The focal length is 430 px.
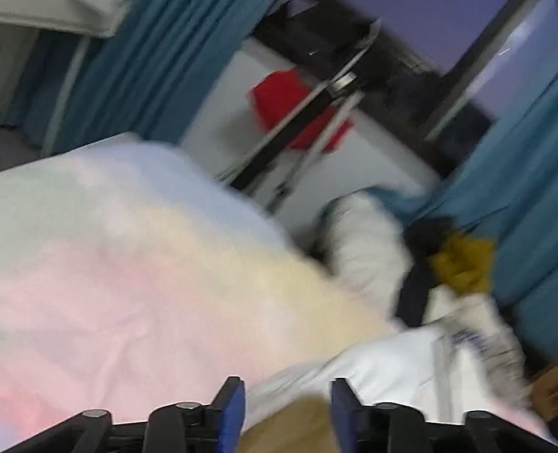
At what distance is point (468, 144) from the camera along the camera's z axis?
1842mm

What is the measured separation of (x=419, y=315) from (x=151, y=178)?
3.000ft

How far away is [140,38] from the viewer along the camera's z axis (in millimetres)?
1734

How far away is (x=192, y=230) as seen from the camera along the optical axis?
0.58 meters

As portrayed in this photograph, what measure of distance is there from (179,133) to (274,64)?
0.50 meters

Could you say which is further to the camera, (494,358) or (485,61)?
(485,61)

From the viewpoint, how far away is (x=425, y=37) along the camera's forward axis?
1795 millimetres

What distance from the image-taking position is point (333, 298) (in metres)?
0.69

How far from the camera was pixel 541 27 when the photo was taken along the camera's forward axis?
1610 mm

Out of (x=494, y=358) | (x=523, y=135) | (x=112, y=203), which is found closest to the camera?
(x=112, y=203)

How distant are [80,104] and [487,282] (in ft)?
6.09

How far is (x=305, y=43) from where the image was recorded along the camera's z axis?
189.7cm

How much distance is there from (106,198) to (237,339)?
245 mm

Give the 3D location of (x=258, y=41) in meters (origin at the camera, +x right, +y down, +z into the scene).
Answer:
(-0.089, -0.807, 1.748)

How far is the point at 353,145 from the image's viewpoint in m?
1.78

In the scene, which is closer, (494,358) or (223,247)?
(223,247)

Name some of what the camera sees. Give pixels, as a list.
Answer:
- white cloth [398,363]
- red cloth [296,96]

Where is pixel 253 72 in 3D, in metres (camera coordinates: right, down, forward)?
(-0.106, -0.658, 1.747)
